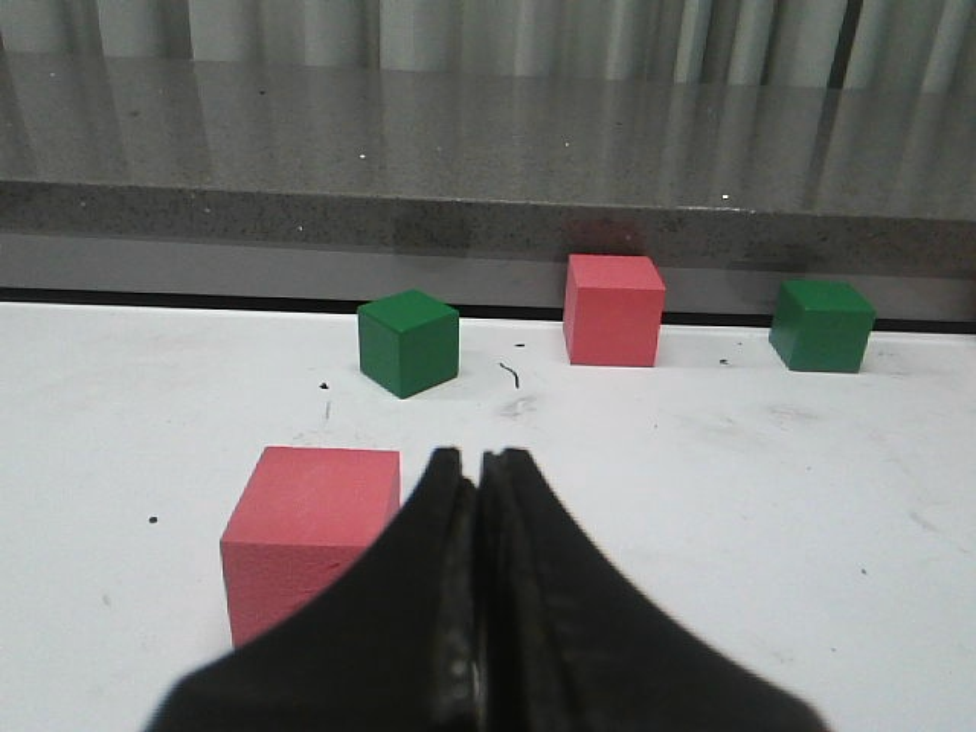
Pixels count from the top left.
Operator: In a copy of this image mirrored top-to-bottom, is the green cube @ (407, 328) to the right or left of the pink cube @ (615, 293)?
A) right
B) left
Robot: B)
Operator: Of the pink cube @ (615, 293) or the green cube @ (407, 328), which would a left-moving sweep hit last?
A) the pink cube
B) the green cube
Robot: B)
